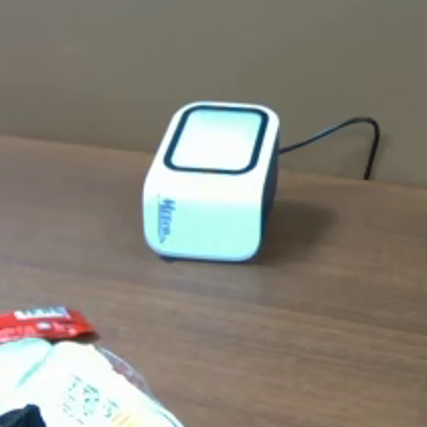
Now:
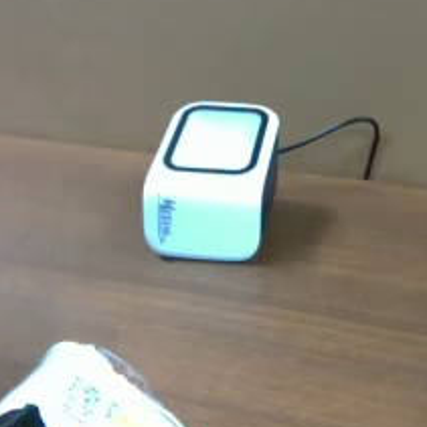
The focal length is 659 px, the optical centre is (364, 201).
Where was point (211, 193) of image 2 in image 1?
[211, 193]
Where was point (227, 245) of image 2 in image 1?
[227, 245]
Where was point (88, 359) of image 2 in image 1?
[88, 359]
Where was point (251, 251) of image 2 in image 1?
[251, 251]
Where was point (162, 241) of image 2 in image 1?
[162, 241]
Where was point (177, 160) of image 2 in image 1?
[176, 160]
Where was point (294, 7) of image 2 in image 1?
[294, 6]
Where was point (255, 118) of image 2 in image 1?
[256, 118]
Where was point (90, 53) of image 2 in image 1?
[90, 53]
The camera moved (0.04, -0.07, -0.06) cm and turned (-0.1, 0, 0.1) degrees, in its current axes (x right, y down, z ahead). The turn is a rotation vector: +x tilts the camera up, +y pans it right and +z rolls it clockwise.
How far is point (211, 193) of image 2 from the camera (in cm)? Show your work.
In image 1: (211, 193)
Lens distortion: small
Corrected for the turn = (211, 193) rotated by (0.1, 0, -0.1) degrees = (211, 192)
Disparity in y = 192 - 193 = -1 px, too small to triangulate
Depth ≈ 47.7 cm
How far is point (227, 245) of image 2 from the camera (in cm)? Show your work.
In image 1: (227, 245)
Lens distortion: small
Corrected for the turn = (227, 245) rotated by (0.1, 0, -0.1) degrees = (227, 244)
Disparity in y = 244 - 245 = -1 px, too small to triangulate
Depth ≈ 48.9 cm
